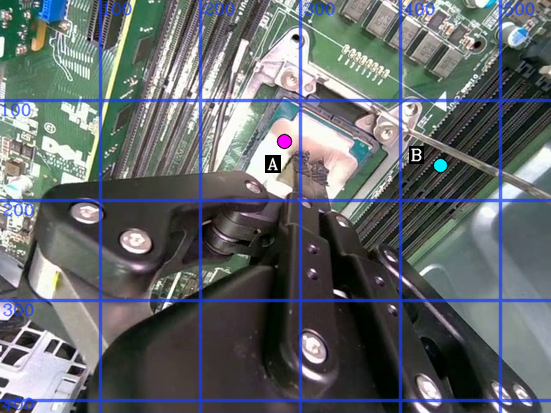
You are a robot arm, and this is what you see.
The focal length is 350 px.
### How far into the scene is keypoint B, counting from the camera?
The range from the camera to keypoint B is 158 mm.

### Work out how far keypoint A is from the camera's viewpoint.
Along the camera's viewing axis, keypoint A is 149 mm out.

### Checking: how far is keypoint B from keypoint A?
The actual distance between keypoint B and keypoint A is close to 73 mm.

